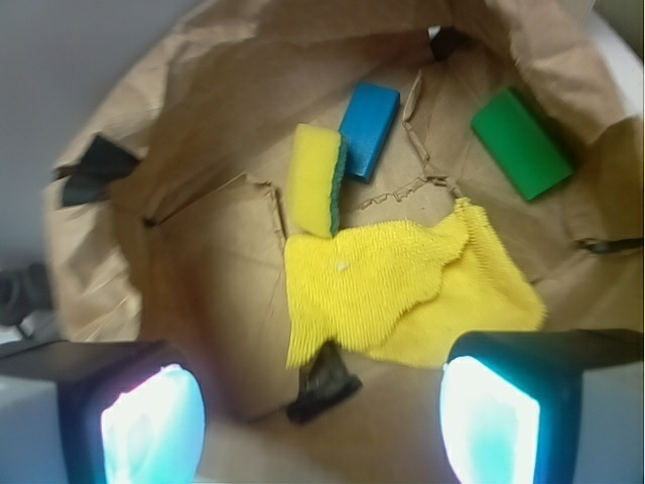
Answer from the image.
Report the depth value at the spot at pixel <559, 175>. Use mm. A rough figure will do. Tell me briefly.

Approximately 170 millimetres.

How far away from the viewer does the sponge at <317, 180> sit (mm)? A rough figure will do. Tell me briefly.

About 192 millimetres.

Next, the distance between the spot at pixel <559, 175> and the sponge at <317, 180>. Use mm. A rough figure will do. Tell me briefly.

roughly 132 millimetres

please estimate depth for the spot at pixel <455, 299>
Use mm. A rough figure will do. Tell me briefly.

Somewhere near 188 millimetres.

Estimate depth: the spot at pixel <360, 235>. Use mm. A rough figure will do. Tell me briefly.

It's 193 millimetres away.

